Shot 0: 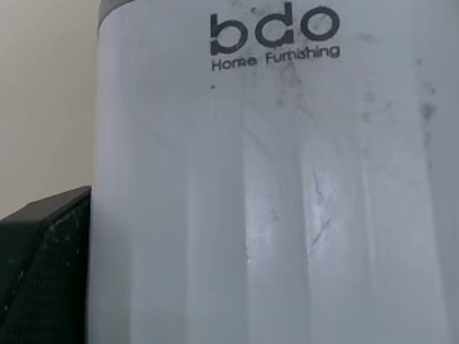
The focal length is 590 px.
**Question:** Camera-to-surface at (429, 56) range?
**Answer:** It's about 8.3 centimeters away.

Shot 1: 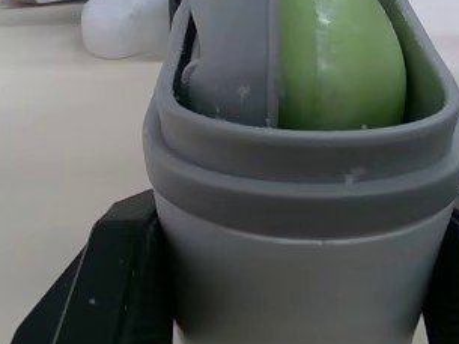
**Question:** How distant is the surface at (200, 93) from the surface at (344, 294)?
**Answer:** Close to 3.0 centimeters.

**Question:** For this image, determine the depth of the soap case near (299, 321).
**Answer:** Its depth is about 7.2 centimeters.

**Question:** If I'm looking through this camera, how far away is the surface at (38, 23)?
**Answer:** Approximately 35.3 centimeters.

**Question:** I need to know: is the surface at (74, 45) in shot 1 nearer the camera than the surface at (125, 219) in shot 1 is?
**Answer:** no

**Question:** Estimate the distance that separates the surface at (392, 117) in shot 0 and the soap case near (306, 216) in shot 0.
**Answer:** I get 1.8 centimeters.

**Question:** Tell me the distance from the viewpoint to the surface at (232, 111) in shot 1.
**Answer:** The depth is 7.3 centimeters.

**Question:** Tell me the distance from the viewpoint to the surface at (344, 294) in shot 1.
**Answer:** I'd estimate 7.0 centimeters.

